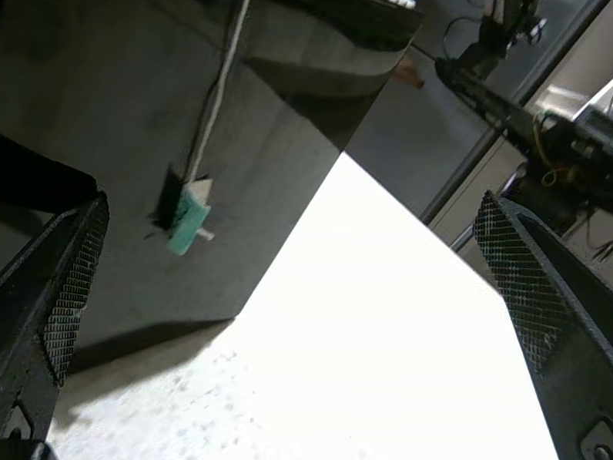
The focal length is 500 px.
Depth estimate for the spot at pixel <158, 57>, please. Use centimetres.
Approximately 10.6 centimetres.

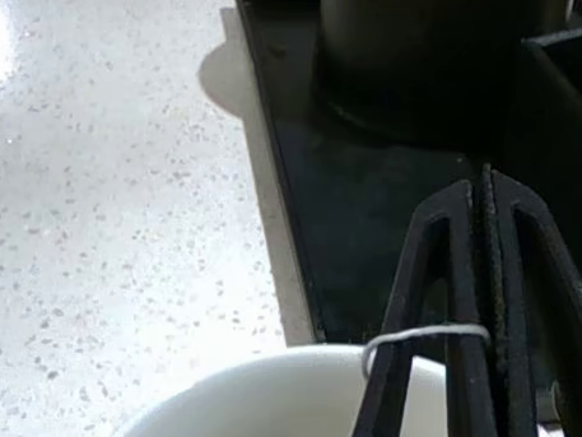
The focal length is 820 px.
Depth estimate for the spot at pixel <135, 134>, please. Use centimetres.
Approximately 40.0 centimetres.

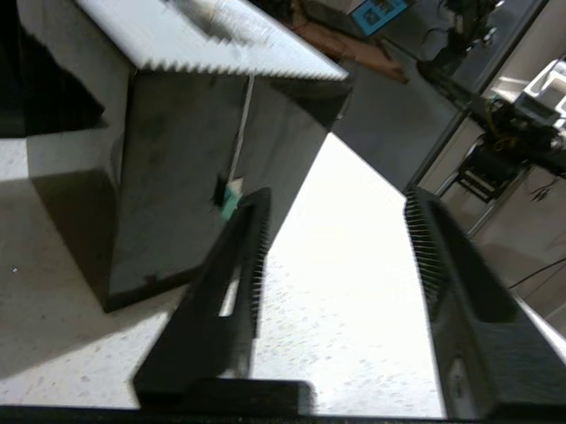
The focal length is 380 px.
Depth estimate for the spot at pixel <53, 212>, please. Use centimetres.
Approximately 25.4 centimetres.

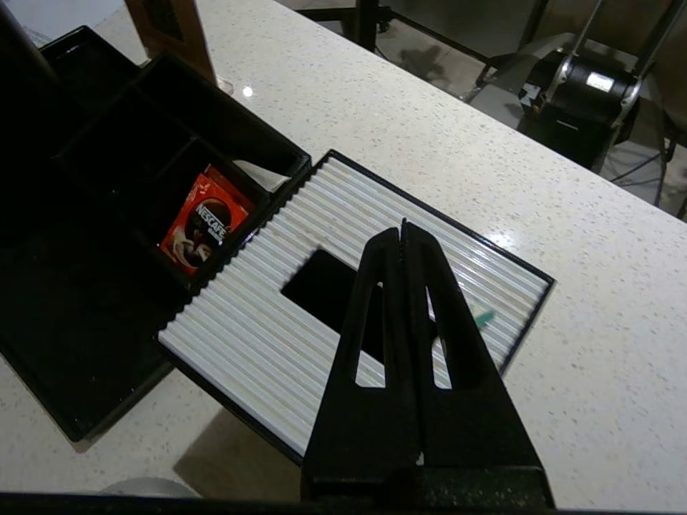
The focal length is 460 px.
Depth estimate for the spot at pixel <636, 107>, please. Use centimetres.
Approximately 127.2 centimetres.

